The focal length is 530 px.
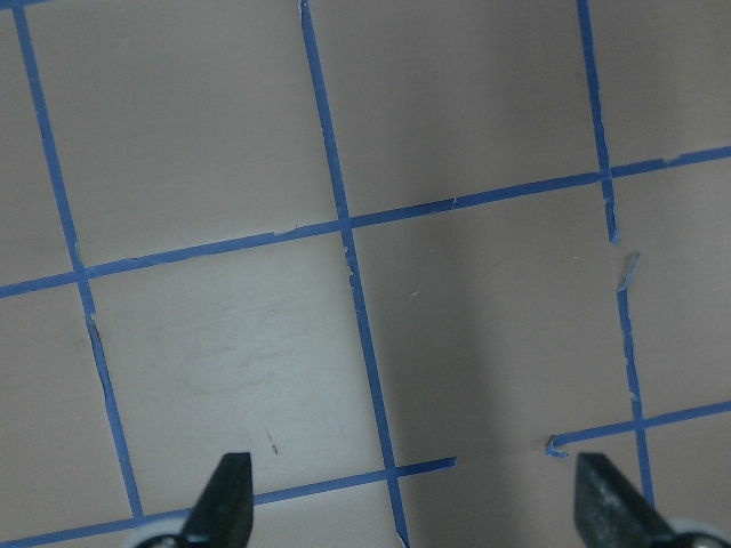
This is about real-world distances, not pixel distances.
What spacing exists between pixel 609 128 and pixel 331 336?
31.6 cm

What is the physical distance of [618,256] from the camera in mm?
491

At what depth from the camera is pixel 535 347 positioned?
49.7cm

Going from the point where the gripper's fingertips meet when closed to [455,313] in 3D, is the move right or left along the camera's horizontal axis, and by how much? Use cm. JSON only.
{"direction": "right", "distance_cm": 6.8}

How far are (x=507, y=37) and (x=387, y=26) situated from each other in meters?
0.11

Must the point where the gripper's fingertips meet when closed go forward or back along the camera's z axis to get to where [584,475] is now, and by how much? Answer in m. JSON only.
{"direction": "back", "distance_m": 0.022}

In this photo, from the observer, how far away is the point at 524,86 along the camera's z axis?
18.64 inches

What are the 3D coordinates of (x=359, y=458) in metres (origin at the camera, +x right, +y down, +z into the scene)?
(-0.009, 0.173, 0.502)

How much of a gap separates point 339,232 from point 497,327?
171 millimetres

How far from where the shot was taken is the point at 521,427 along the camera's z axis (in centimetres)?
50.4

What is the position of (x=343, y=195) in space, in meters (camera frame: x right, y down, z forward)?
(-0.023, -0.073, 0.478)

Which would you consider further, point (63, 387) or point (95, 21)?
point (63, 387)

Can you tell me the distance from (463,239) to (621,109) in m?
0.18

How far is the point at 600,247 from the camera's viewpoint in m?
0.49

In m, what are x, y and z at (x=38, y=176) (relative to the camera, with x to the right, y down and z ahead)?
(-0.292, -0.088, 0.467)

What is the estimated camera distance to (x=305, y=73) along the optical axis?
0.47 metres

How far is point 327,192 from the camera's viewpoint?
477mm

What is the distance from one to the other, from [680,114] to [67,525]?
68.6 cm

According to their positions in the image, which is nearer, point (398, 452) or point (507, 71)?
point (507, 71)

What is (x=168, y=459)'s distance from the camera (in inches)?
19.53

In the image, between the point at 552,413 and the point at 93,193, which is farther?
the point at 552,413

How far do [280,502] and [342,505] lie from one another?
0.193ft

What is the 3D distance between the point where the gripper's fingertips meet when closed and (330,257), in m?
0.33

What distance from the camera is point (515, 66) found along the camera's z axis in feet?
1.55

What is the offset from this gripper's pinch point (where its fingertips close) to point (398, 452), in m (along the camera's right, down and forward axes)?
(0.016, 0.110, 0.343)
